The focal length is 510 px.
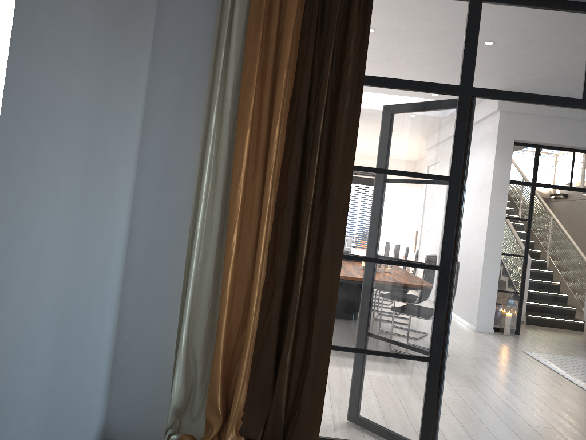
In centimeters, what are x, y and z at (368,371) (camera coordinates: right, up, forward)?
(43, -94, 290)

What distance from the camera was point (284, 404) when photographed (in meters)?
2.51

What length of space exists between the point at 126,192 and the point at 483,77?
209 centimetres

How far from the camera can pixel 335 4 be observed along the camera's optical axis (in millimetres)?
2590

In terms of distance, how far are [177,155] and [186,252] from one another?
1.72ft

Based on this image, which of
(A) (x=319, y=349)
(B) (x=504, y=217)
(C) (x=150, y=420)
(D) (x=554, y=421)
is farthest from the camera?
(B) (x=504, y=217)

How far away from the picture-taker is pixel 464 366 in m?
5.06

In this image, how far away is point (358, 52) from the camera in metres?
2.59

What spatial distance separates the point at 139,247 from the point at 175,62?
1015 millimetres

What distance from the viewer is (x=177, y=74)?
274 cm

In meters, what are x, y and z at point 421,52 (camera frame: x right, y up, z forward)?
(0.74, 0.89, 2.92)

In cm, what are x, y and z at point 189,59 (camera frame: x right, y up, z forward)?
(-56, 79, 274)

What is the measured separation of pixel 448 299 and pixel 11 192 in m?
2.26

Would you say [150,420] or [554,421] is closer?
[150,420]

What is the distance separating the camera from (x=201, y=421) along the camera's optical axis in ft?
8.67

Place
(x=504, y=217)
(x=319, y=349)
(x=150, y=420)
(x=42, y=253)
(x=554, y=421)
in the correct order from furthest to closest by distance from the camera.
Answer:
(x=504, y=217) → (x=554, y=421) → (x=150, y=420) → (x=319, y=349) → (x=42, y=253)

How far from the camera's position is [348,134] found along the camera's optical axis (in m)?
2.56

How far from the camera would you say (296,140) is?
2611 mm

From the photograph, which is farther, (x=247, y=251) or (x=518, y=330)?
(x=518, y=330)

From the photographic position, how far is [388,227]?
9.55ft

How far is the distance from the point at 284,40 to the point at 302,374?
5.58 ft

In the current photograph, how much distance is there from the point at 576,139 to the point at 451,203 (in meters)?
5.18

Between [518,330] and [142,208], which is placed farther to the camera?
[518,330]
